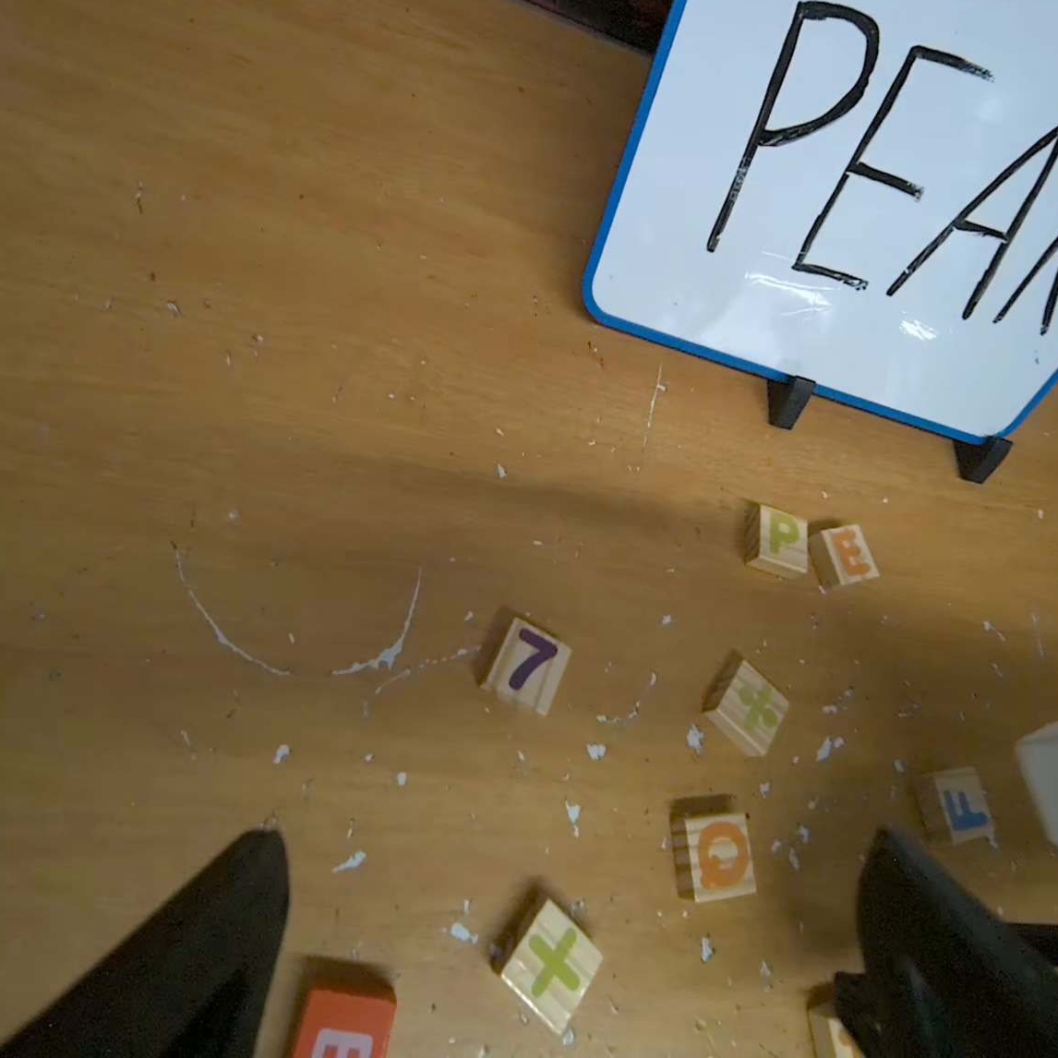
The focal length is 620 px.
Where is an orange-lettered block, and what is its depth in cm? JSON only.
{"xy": [343, 1021], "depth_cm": 20.3}
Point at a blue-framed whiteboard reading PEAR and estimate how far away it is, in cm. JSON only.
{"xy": [934, 140], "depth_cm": 30.5}
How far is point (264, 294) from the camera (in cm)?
30.4
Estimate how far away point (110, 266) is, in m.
0.28
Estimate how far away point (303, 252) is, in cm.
32.0
